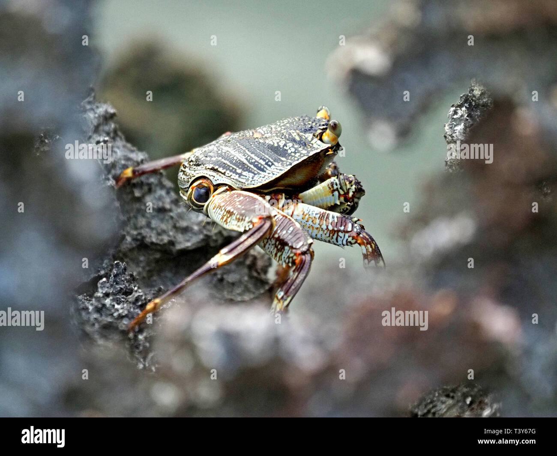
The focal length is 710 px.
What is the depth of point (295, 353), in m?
0.20
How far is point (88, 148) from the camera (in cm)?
24.2
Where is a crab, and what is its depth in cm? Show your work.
Location: (269, 198)
Opposite edges: (118, 186), (363, 191)
Span in pixels = sqrt((363 - 118)^2 + (191 - 186)^2) = 245 px
Actual span ≈ 8.0 cm
Depth = focal length * actual span / span in pixels = 710 * 8.0 / 245 = 23.2 cm
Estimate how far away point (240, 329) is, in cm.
19.7
